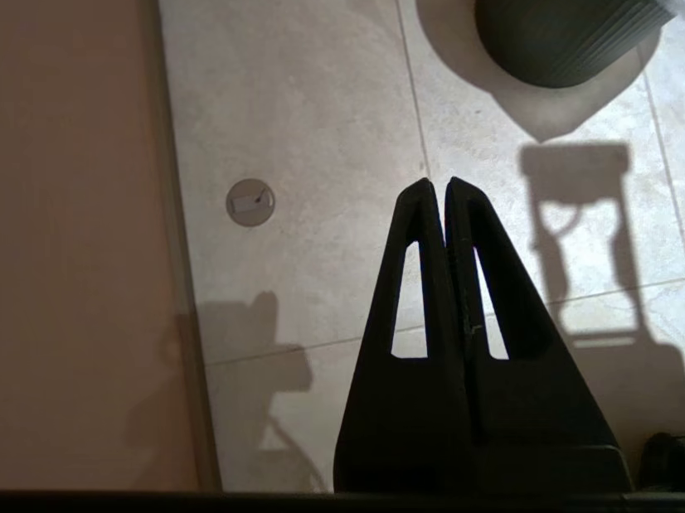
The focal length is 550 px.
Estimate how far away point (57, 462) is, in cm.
36.5
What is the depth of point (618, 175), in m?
0.69
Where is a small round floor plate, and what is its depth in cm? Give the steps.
Pixel: (249, 199)
Edge pixels: (226, 203), (274, 203)
Size in the image = 274 - 226 = 48 px
Real size: about 5.7 cm
Depth = focal length * real size / size in the image = 550 * 5.7 / 48 = 65.3 cm
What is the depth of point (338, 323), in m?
0.65
